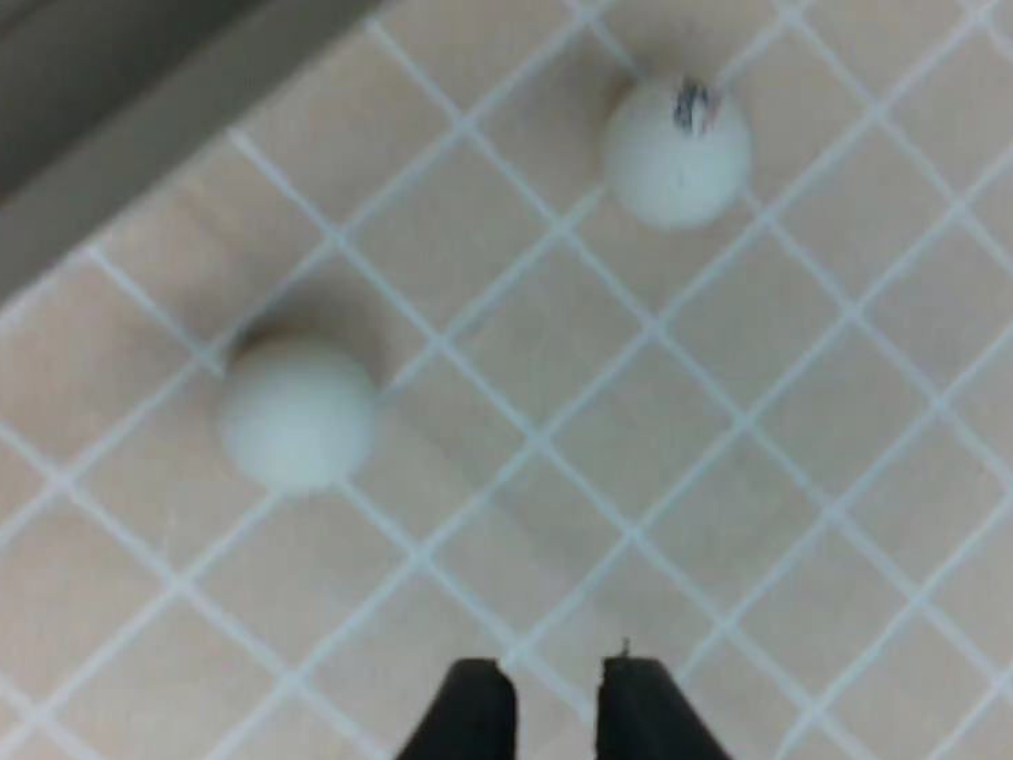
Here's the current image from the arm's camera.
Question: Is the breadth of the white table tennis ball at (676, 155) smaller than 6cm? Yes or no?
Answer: yes

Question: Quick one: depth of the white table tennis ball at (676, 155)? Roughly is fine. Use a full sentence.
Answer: Looking through the camera, the white table tennis ball at (676, 155) is about 31cm away.

